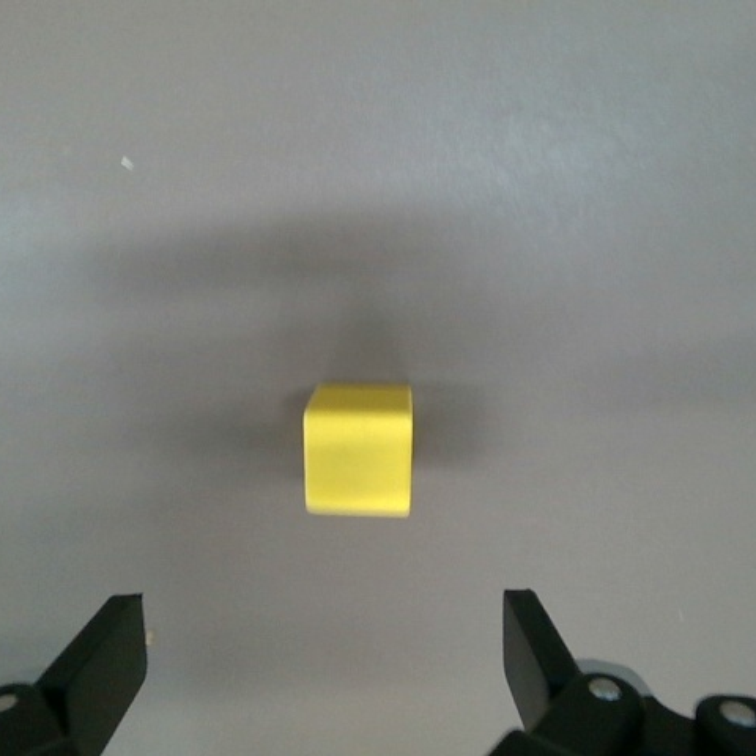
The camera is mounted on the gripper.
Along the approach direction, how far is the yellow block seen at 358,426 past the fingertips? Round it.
Still 12 centimetres.
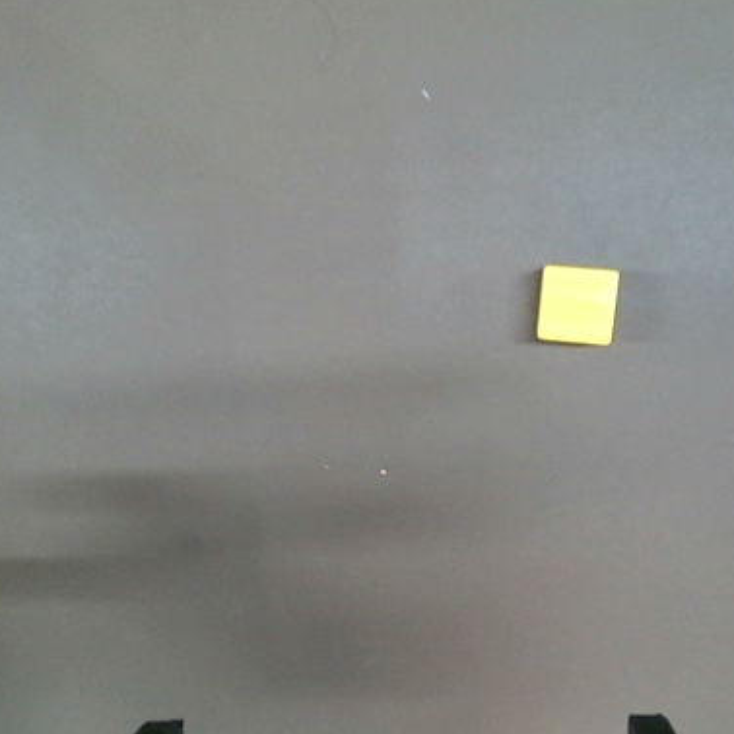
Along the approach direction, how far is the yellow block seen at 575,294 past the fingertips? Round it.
Still 35 centimetres.
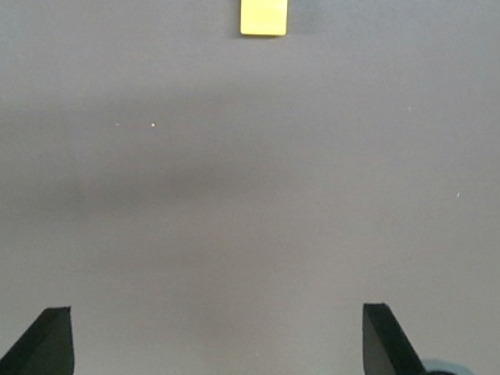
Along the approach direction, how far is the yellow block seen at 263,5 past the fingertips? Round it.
Still 39 centimetres.
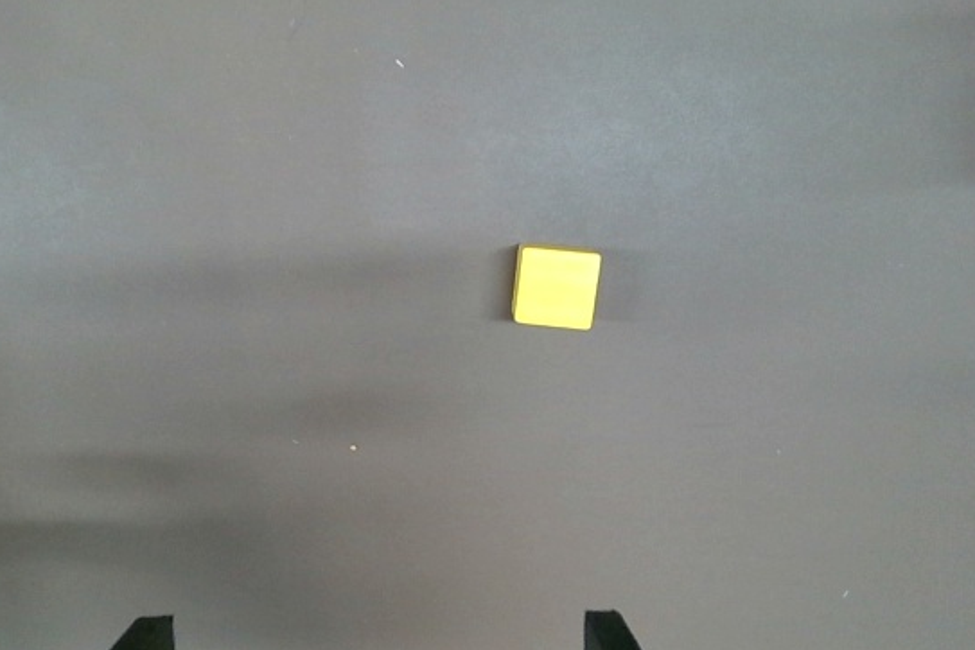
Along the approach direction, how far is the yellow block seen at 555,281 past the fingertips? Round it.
Still 29 centimetres.
